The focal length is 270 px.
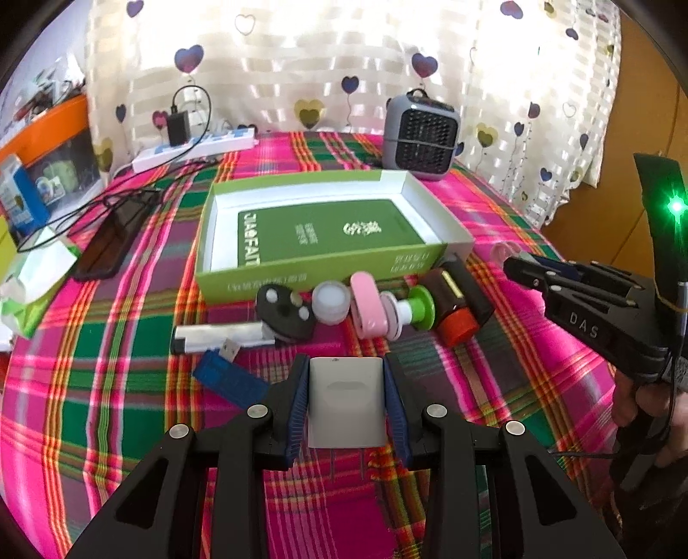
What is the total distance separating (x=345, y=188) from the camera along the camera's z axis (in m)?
0.304

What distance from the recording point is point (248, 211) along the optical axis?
271mm

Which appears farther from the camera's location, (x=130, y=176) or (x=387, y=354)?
(x=130, y=176)

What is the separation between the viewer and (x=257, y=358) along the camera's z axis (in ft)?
0.543

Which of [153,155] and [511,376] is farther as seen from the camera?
[153,155]

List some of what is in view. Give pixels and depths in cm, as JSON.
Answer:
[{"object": "table", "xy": [494, 206], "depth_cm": 36.6}, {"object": "grey flat case", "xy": [345, 402], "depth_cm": 9.9}]

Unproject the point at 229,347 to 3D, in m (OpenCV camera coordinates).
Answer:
(-0.072, 0.035, 0.156)

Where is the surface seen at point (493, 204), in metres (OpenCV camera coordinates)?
(0.251, -0.146, 0.373)

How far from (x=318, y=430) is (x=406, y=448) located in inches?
1.63

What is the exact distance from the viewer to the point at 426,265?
0.746 feet

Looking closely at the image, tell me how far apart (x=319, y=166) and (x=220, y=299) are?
0.272 m

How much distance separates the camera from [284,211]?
0.275 m

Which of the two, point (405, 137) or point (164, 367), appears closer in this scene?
point (164, 367)

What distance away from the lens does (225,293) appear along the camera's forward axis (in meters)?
0.180

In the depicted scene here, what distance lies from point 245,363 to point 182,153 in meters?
0.427

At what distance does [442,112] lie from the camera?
0.296 m

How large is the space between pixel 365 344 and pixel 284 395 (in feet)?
0.344

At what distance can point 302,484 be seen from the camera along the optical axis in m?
0.117
